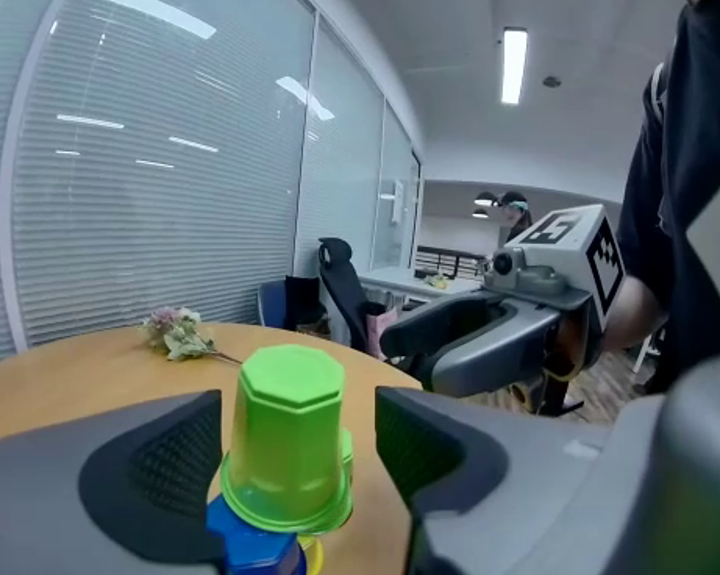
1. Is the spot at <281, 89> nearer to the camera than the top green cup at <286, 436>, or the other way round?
The top green cup at <286, 436>.
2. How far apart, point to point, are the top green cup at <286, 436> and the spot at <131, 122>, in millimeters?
831 mm.
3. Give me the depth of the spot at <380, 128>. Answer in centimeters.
190 cm.
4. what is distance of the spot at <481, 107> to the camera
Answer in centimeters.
325 cm.
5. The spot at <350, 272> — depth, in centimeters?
145 cm.
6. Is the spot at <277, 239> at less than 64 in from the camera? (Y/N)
Y.
